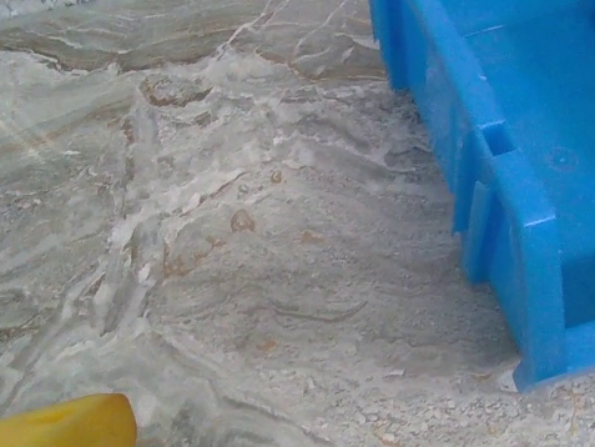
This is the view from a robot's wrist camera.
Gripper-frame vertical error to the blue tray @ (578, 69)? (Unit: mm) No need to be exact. 35 mm up
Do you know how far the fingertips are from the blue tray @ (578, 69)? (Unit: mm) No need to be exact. approximately 282 mm
